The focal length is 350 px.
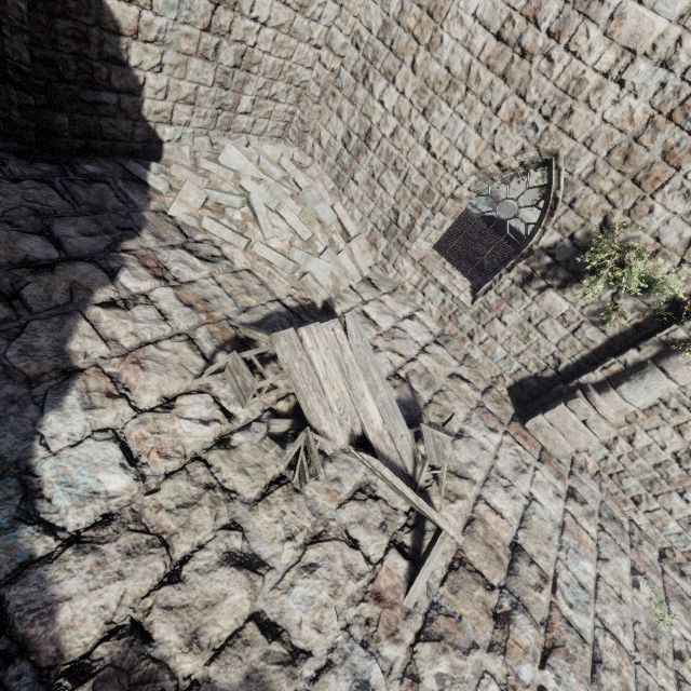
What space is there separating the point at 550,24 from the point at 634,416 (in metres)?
7.20

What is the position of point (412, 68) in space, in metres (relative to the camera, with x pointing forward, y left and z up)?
(7.21, -1.41, 5.78)

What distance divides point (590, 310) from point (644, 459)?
3410mm

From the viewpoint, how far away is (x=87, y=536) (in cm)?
325

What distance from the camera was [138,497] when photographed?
11.9 ft

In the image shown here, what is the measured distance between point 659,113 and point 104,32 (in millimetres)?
8557

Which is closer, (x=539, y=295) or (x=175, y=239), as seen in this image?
(x=175, y=239)

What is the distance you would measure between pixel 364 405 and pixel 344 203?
241 inches

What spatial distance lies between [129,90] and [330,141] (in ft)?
14.6

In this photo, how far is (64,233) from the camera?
16.6 feet

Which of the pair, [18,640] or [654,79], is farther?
[654,79]

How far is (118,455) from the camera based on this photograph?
3.77 m

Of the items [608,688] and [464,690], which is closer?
[464,690]

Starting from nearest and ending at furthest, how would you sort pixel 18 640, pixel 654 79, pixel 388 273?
pixel 18 640 < pixel 654 79 < pixel 388 273

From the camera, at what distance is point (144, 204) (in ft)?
20.4

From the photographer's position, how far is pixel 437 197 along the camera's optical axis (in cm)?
777

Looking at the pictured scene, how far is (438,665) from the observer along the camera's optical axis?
3990 mm

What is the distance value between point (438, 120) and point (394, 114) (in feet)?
3.49

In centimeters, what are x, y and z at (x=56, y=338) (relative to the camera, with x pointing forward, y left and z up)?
(416, 348, 8)

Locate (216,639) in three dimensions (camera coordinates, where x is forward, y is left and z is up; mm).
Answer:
(3236, 1209, -2756)

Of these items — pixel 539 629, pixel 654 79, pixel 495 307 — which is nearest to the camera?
pixel 539 629

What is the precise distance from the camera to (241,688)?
3.12 meters

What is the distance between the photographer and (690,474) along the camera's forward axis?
6.86 metres
